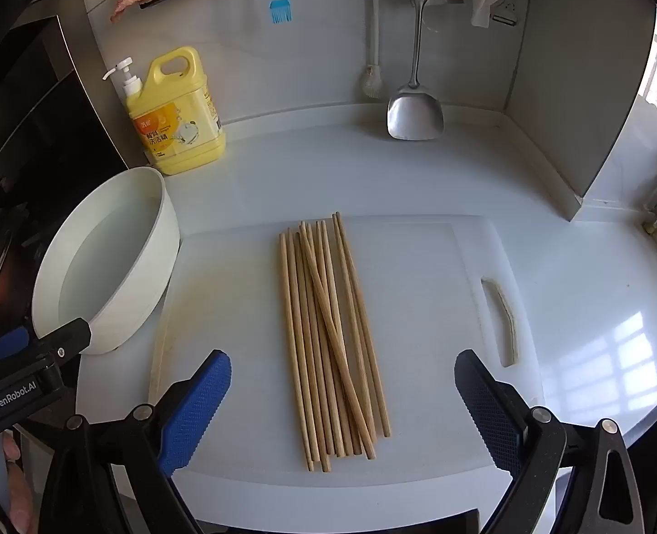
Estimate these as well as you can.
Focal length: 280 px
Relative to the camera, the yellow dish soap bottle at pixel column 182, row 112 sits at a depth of 34 centimeters.
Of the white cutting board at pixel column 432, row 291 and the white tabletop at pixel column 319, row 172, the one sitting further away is the white tabletop.
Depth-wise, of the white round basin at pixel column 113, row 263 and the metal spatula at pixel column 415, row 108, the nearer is the white round basin.
